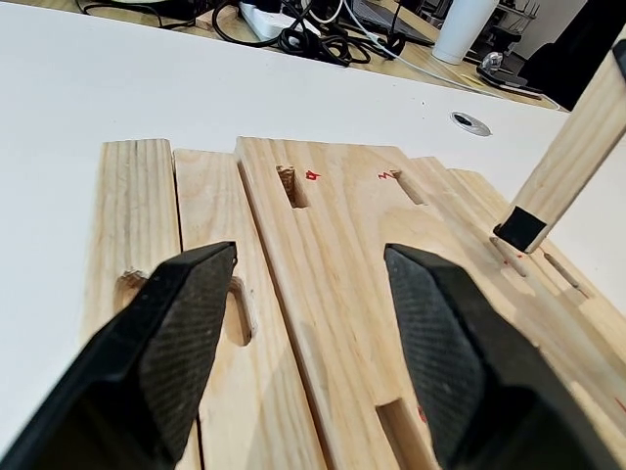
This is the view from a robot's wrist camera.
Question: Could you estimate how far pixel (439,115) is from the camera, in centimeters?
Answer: It's roughly 40.1 cm from the lens.

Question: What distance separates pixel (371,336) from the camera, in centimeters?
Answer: 12.3 cm, roughly.

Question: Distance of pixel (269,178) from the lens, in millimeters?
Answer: It's roughly 172 mm from the lens.

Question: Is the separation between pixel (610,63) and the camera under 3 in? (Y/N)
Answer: N

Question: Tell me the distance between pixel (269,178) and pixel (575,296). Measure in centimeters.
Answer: I get 20.1 cm.

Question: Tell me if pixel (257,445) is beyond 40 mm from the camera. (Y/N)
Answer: Y

